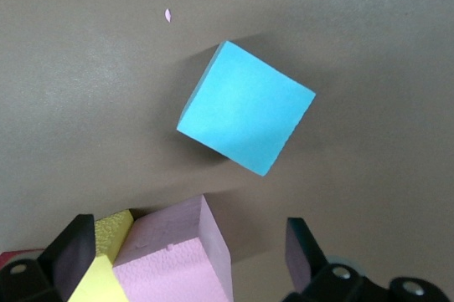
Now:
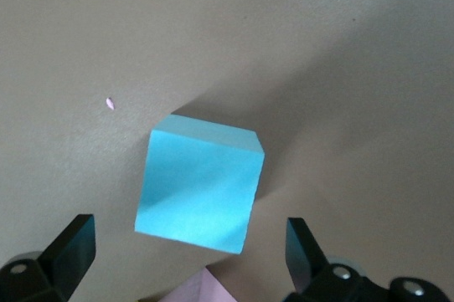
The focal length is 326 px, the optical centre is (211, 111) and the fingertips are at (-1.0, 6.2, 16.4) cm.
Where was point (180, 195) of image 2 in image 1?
[230, 109]
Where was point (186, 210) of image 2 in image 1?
[230, 124]
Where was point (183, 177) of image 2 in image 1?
[238, 94]
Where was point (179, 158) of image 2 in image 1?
[241, 76]
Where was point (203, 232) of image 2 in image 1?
[238, 149]
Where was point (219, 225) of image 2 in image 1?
[254, 146]
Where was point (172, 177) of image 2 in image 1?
[228, 91]
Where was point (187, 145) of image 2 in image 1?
[252, 66]
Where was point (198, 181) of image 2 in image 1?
[250, 100]
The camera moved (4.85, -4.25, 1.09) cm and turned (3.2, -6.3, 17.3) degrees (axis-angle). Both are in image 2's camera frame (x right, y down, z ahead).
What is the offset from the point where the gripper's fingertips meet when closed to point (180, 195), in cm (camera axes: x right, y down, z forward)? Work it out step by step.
In image 1: (230, 109)
Lens distortion: small
Without the rotation = (230, 109) rotated by (-3.2, 6.3, -17.3) degrees = (267, 116)
Disparity in x = 267 − 180 = 87 px
Pixels from centre = 267 − 211 = 56 px
Depth = (focal length × move right − pixels from centre × move ahead) / disparity = (326 × 4.85 − 56 × 1.09) / 87 = (1581.1 − 61.04) / 87 = 1520.06 / 87 = 17.5 cm
Right of the camera = (x − centre x) × depth / focal length = (180 − 211) × 17.5 / 326 = -1.7 cm
Down from the camera = (y − centre y) × depth / focal length = (195 − 111) × 17.5 / 326 = 4.5 cm
From the fingertips = (right, down, depth) − fingertips = (-1.7, 4.5, 17.5) − (-1.0, 6.2, 16.4) = (-0.7, -1.7, 1.1) cm
If I closed now, would that point be between the fingertips? maybe
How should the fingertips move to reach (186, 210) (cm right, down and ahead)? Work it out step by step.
In image 1: (230, 124)
Lens distortion: small
Without the rotation = (230, 124) rotated by (-3.2, 6.3, -17.3) degrees = (272, 131)
Disparity in x = 272 − 186 = 86 px
Pixels from centre = 272 − 211 = 61 px
Depth = (focal length × move right − pixels from centre × move ahead) / disparity = (326 × 4.85 − 61 × 1.09) / 86 = (1581.1 − 66.49) / 86 = 1514.61 / 86 = 17.6 cm
Right of the camera = (x − centre x) × depth / focal length = (186 − 211) × 17.6 / 326 = -1.3 cm
Down from the camera = (y − centre y) × depth / focal length = (210 − 111) × 17.6 / 326 = 5.3 cm
From the fingertips = (right, down, depth) − fingertips = (-1.3, 5.3, 17.6) − (-1.0, 6.2, 16.4) = (-0.3, -0.9, 1.2) cm
If I closed now, would that point be between the fingertips? maybe
